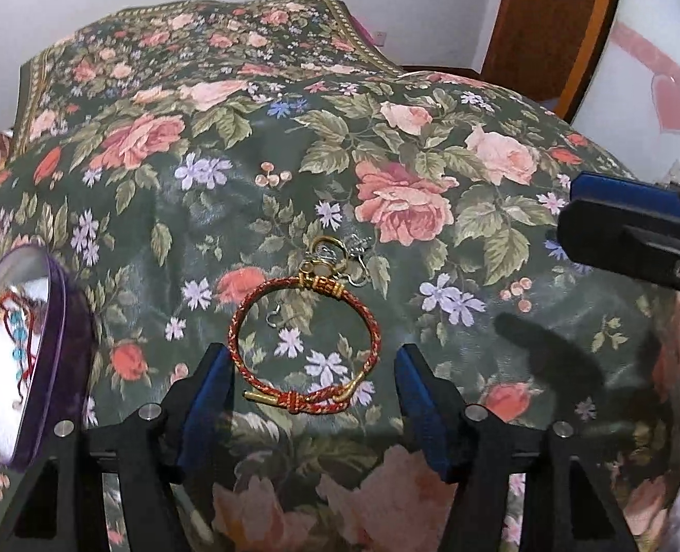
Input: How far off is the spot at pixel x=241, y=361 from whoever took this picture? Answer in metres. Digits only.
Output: 0.114
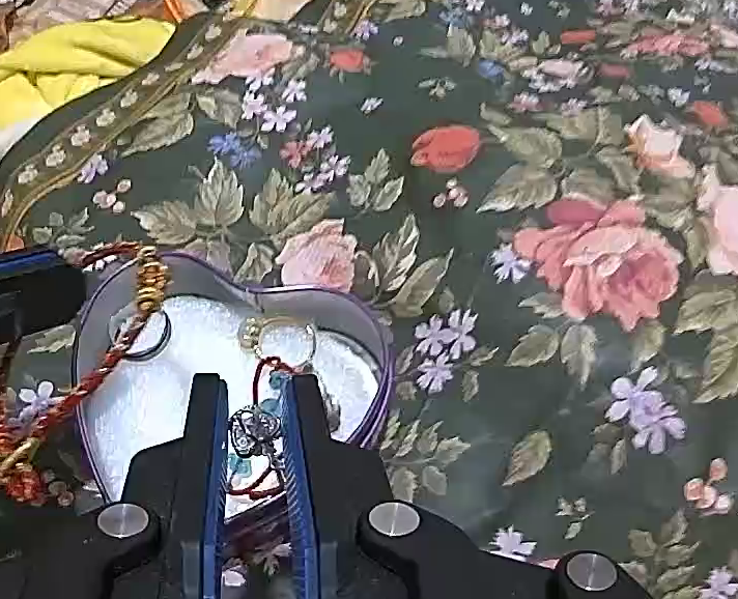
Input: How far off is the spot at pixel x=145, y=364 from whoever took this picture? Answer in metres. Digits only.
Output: 0.200
